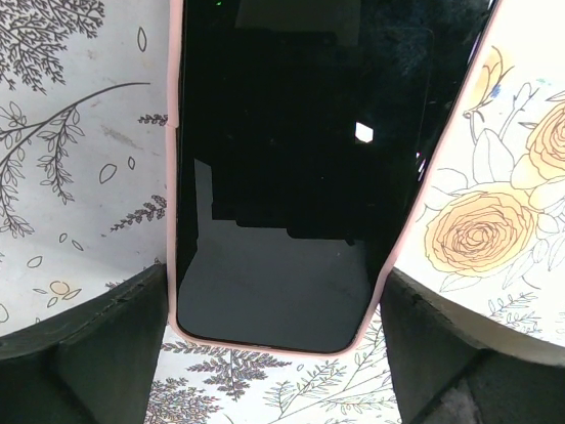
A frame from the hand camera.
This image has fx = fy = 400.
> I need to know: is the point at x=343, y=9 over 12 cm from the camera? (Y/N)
N
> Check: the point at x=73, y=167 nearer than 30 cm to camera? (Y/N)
Y
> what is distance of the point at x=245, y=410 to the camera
20.1 cm
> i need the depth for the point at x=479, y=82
11.3 cm
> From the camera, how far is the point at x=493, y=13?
9.9 cm
